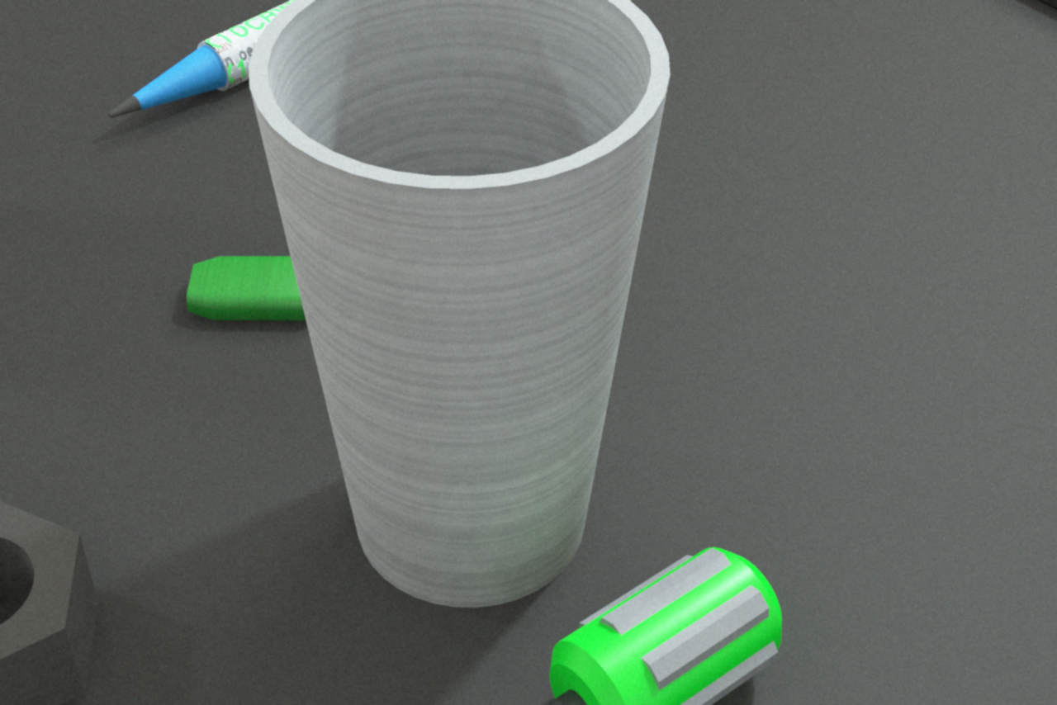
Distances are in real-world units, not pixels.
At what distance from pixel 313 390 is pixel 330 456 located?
2.1cm

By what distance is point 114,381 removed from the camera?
0.369m

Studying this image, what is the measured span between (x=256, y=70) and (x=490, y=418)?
7.0 centimetres

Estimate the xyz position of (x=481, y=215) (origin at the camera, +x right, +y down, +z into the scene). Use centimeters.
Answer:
(-0.7, -2.1, 24.3)

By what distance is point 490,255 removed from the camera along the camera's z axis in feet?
0.820

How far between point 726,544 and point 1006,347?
0.092 m

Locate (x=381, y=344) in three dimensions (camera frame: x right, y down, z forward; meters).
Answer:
(-0.024, -0.001, 0.269)

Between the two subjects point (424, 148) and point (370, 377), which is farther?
point (424, 148)

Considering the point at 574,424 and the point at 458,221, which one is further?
the point at 574,424

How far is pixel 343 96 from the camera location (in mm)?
291

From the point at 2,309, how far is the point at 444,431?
154 millimetres

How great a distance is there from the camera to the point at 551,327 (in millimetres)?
267

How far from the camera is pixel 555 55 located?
292 millimetres

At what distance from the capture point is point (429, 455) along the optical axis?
0.943 ft

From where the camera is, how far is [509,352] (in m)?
0.268

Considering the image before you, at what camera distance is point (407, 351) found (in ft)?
0.878

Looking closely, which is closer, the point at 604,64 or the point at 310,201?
the point at 310,201

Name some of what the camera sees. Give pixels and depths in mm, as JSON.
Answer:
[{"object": "cup", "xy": [463, 270], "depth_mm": 252}]
